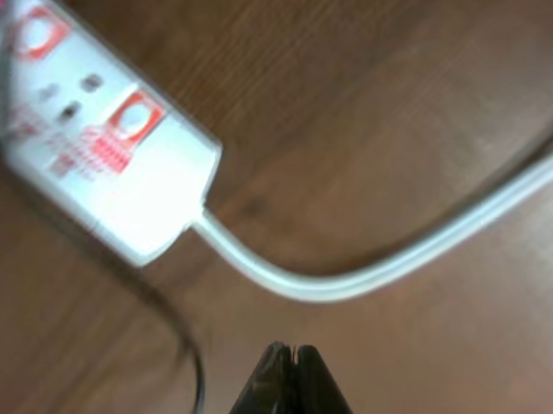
1. If I'm looking through this camera, how far away is pixel (364, 13)? Roughly is fine.
About 215 millimeters.
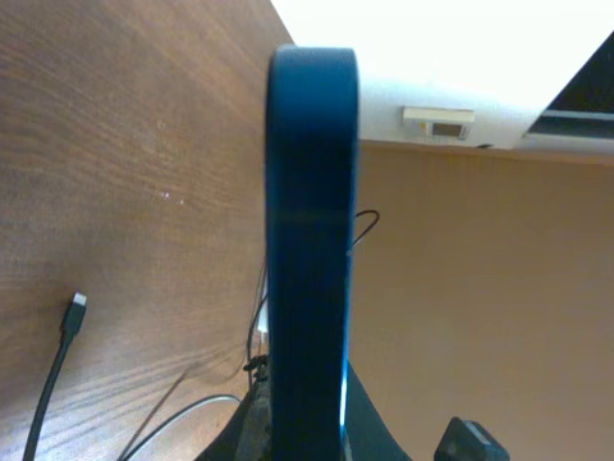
2. If I'm looking through this camera, how far away is pixel (407, 39)? Roughly is fine.
About 508 millimeters.
